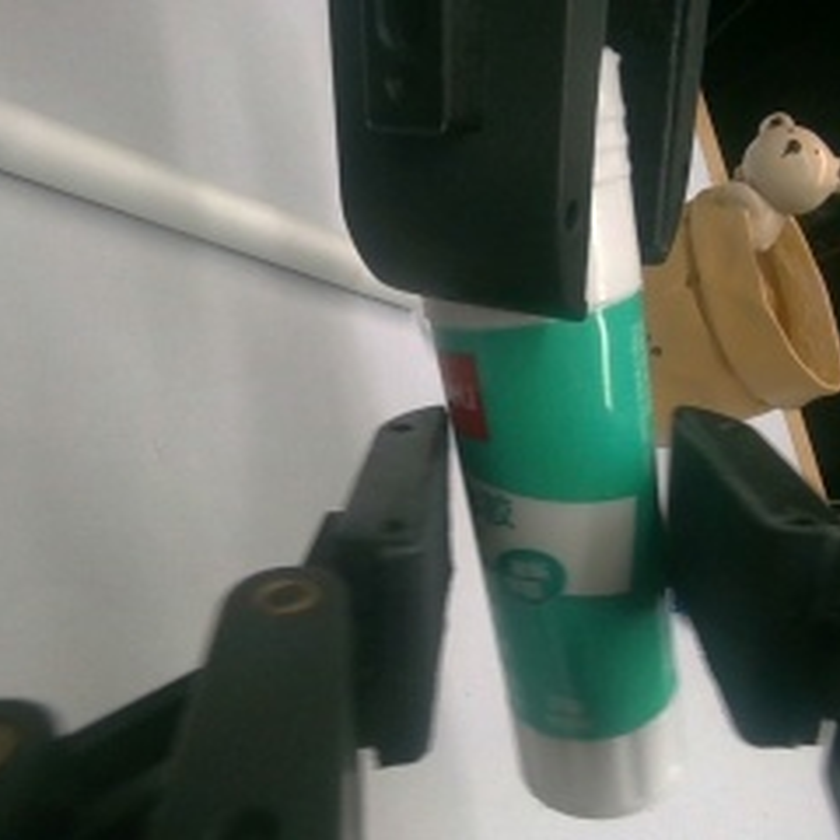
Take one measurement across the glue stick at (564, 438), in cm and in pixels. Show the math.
Physical size ≈ 2.2 cm
Edge pixels: (461, 448), (652, 431)
Apparent size = √((652 - 461)² + (448 - 431)²) = 192 px
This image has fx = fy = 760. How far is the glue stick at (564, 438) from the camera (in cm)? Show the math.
Depth = focal length · physical size / apparent size = 760 · 2.2 / 192 = 8.7 cm
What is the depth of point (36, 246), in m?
0.145
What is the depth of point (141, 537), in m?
0.143
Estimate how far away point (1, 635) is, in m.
0.121
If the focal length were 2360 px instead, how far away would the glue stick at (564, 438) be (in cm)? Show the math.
Depth = focal length · physical size / apparent size = 2360 · 2.2 / 192 = 27.0 cm
